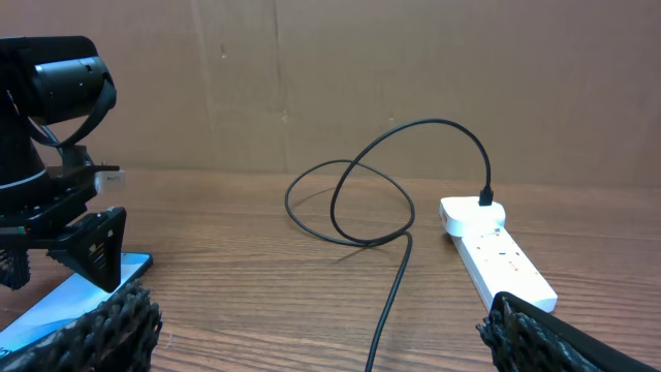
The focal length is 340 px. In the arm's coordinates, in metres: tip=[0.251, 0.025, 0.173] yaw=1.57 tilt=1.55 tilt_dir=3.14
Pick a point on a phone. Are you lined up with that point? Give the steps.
Phone: pixel (74, 299)
Going straight down, the gripper lands: below the picture
Error right in the picture ≈ -0.267 m
Error up in the picture ≈ 0.188 m
Picture right, in the arm's axes = (cos(yaw), sin(yaw)) = (cos(1.57), sin(1.57)) = (0.001, 1.000)
Picture up, in the arm's axes = (-sin(yaw), cos(yaw)) = (-1.000, 0.001)
Move = error right × picture right + error up × picture up = -0.267 × (0.001, 1.000) + 0.188 × (-1.000, 0.001) = (-0.188, -0.267) m
New position = tip + move = (0.251, 0.025) + (-0.188, -0.267) = (0.063, -0.242) m
Distance to move = √((-0.188)² + (-0.267)²) = 0.327 m
Lined up (within 0.02 m)? 0.327 ≥ 0.02, so no
